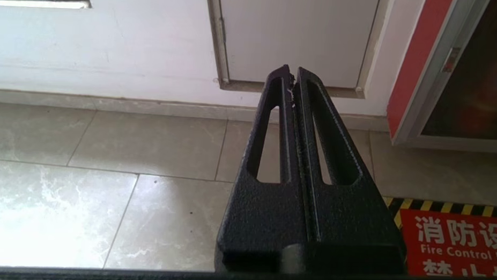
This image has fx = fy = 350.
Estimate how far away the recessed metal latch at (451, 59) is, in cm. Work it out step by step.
Physical size: about 7.5 cm
Endpoints: (446, 72), (456, 47)
Apparent size = sqrt((456 - 446)^2 + (72 - 47)^2) = 27 px
Distance from the camera = focal length * physical size / apparent size = 350 * 7.5 / 27 = 97.2 cm
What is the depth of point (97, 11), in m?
1.174
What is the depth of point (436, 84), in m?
1.003
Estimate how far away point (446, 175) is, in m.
1.304
